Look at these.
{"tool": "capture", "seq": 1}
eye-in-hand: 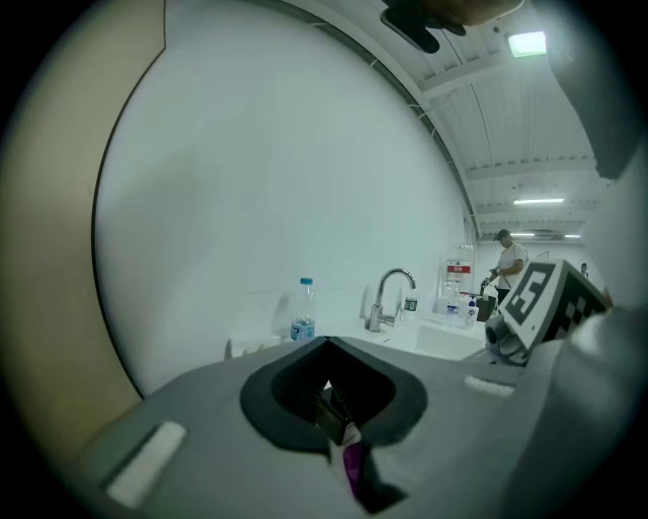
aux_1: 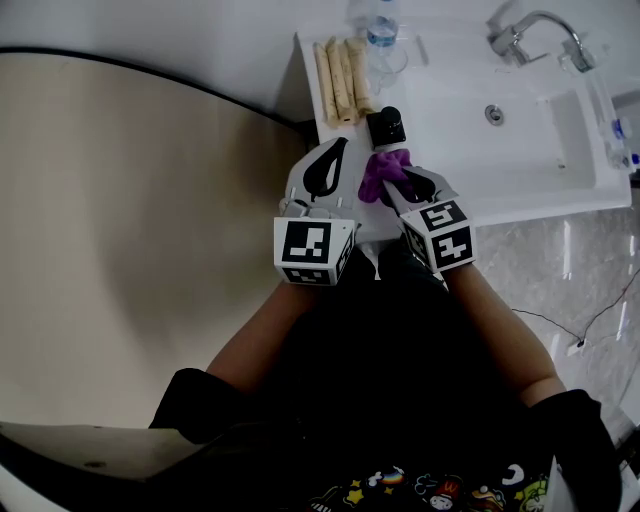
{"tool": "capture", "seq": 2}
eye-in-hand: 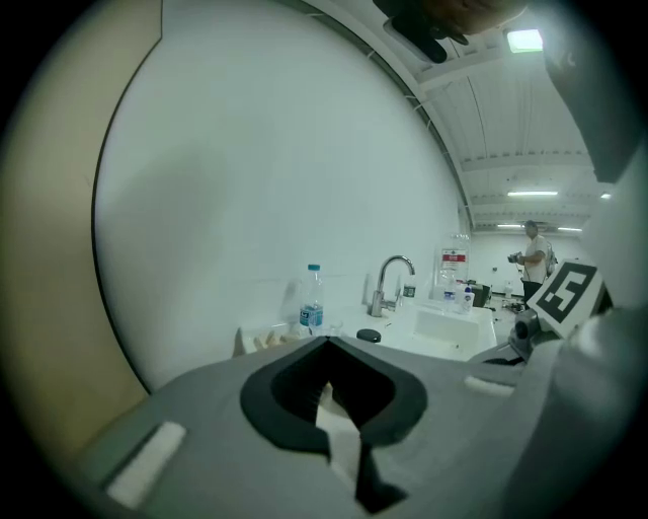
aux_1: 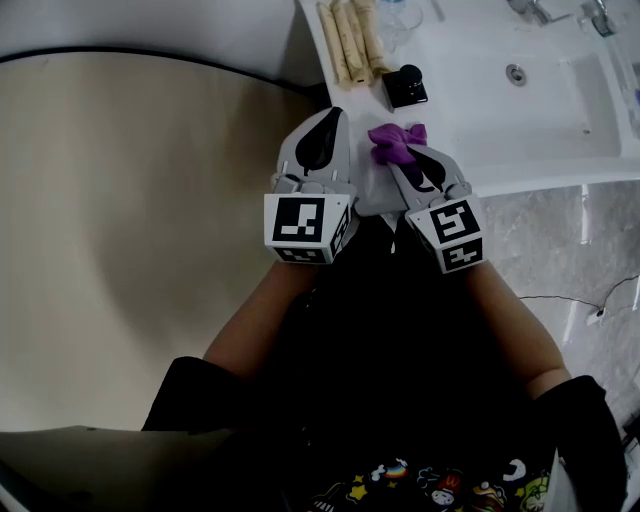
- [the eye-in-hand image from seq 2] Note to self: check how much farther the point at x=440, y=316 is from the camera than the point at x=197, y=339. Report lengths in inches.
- around 14.0 inches
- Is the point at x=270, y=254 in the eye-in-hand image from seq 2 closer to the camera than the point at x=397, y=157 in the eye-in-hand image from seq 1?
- yes
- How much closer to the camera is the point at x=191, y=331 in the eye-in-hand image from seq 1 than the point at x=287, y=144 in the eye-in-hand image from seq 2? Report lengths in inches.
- 4.6 inches
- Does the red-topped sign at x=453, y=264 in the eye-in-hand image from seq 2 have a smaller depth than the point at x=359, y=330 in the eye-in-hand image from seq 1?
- no
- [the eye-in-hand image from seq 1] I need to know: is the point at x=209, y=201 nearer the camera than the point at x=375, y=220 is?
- yes
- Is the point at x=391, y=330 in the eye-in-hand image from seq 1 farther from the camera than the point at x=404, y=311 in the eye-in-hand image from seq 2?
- no
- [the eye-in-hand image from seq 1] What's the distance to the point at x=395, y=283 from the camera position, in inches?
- around 29.9 inches
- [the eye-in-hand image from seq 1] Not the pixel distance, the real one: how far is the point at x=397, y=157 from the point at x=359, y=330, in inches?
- around 39.0 inches
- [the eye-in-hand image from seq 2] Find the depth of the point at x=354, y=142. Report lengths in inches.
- around 22.3 inches
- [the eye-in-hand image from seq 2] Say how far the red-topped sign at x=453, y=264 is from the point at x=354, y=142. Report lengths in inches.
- around 49.1 inches
